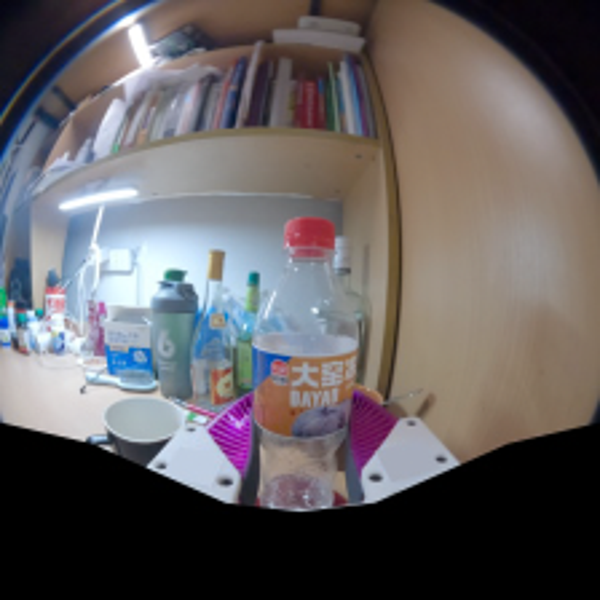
Of the surface at column 462, row 459 and the surface at column 188, row 392, the one with the larger depth is the surface at column 188, row 392.
As for the surface at column 178, row 285 and the surface at column 301, row 186, the farther away is the surface at column 301, row 186.
Measured point to point, the surface at column 301, row 186 and the surface at column 188, row 392 are 50.8 cm apart.
Looking at the surface at column 387, row 261 and the surface at column 432, row 427, the camera sits closer to the surface at column 432, row 427.
